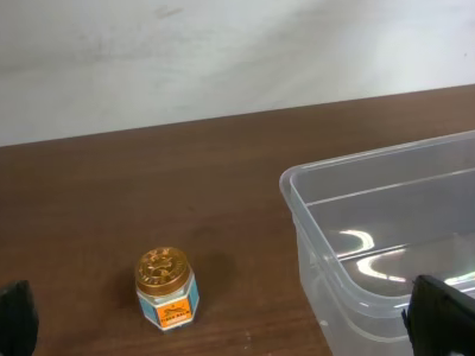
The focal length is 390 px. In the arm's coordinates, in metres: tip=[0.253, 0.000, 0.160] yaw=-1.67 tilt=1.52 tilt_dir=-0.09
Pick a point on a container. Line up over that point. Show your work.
Container: at (455, 208)
Spot straight below the gripper: below the picture
Offset right in the picture ≈ 0.180 m
Offset up in the picture ≈ 0.198 m
Picture right, in the arm's axes = (cos(yaw), sin(yaw)) = (cos(-1.67), sin(-1.67)) = (-0.099, -0.995)
Picture up, in the arm's axes = (-sin(yaw), cos(yaw)) = (0.995, -0.099)
Move = offset right × picture right + offset up × picture up = 0.180 × (-0.099, -0.995) + 0.198 × (0.995, -0.099) = (0.179, -0.199) m
Goal = tip + move = (0.253, 0.000) + (0.179, -0.199) = (0.432, -0.199) m
Length of the move = √(0.179² + (-0.199)²) = 0.268 m
Lined up before the move (within 0.02 m)? 0.268 ≥ 0.02, so no
